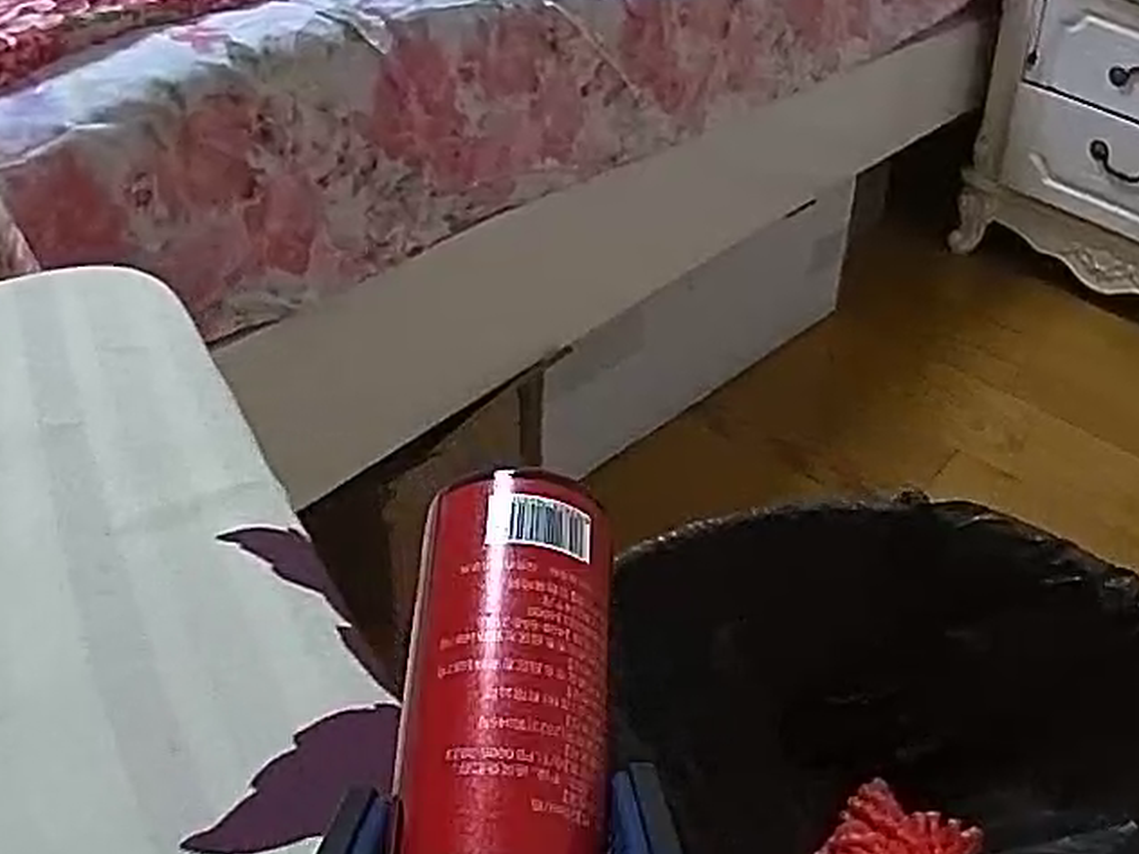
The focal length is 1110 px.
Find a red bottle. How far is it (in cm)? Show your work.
Pixel: (505, 694)
Opposite edges: (399, 781), (602, 787)
Apparent span = √((602 - 399)² + (787 - 781)²) = 203 px
Physical span ≈ 2.1 cm
Distance = focal length · physical span / apparent span = 1110 · 2.1 / 203 = 11.5 cm
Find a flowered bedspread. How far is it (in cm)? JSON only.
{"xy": [246, 42], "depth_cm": 60.7}
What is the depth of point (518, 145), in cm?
81.6
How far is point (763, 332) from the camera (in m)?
1.394
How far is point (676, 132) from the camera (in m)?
0.972
